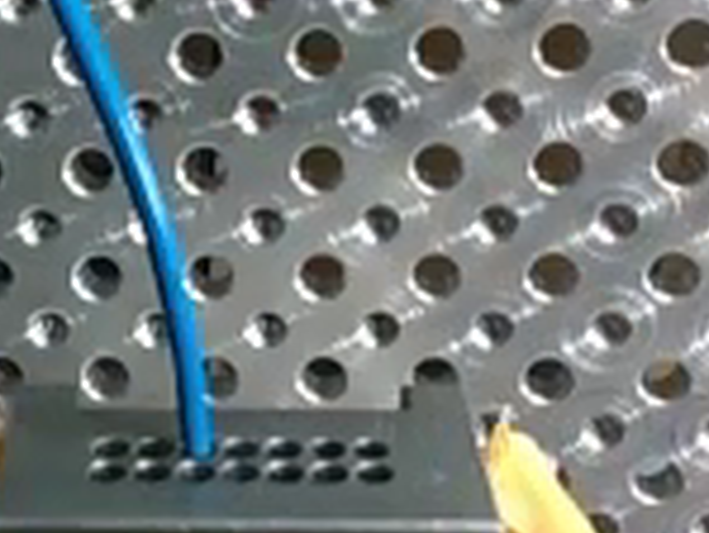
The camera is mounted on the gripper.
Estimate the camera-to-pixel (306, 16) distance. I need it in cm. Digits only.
23.7

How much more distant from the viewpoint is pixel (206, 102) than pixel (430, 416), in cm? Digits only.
11.5

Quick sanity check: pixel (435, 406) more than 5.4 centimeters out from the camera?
yes

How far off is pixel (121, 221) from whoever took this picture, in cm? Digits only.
25.0

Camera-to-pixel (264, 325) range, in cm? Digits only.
26.1

